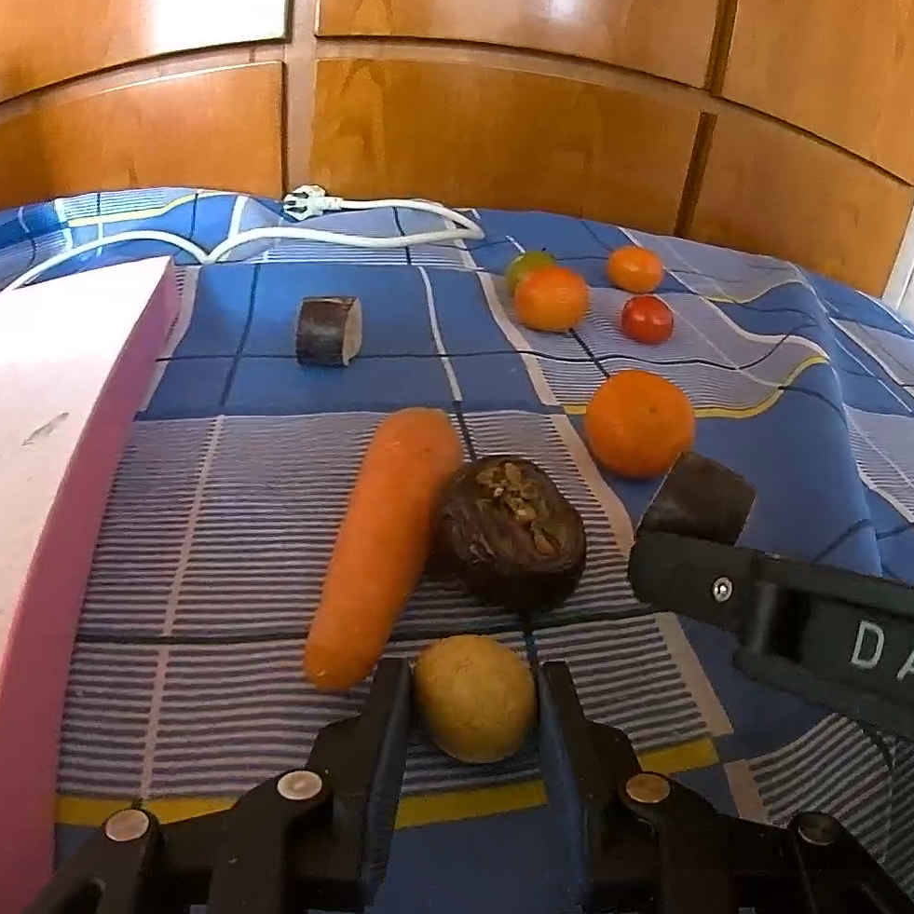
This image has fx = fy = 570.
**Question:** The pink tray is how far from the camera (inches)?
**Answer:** 7.1

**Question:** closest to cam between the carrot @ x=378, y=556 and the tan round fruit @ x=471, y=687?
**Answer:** tan round fruit

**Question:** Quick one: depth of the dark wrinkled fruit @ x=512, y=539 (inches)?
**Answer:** 5.4

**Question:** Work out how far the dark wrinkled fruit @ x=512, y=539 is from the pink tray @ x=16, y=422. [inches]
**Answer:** 8.2

